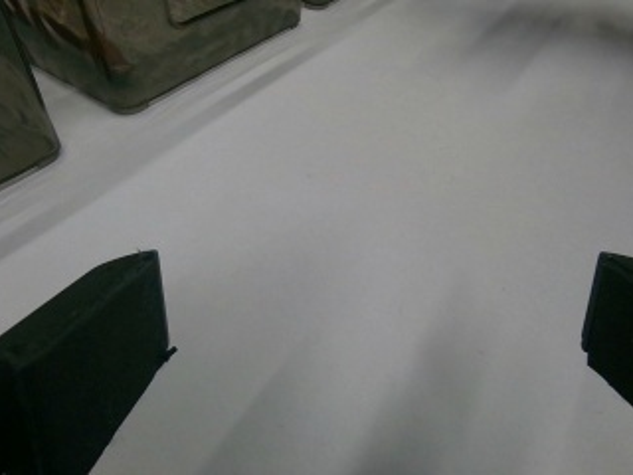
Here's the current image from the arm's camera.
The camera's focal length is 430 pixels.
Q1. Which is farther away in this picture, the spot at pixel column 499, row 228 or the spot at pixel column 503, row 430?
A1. the spot at pixel column 499, row 228

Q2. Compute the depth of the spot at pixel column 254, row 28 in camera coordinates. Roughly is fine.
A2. about 25 cm

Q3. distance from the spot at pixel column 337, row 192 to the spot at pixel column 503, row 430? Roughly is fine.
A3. about 11 cm

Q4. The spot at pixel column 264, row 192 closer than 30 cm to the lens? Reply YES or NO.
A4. YES

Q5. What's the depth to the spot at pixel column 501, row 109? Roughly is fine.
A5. about 25 cm

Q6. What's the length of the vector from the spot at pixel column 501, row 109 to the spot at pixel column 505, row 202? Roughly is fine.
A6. about 8 cm

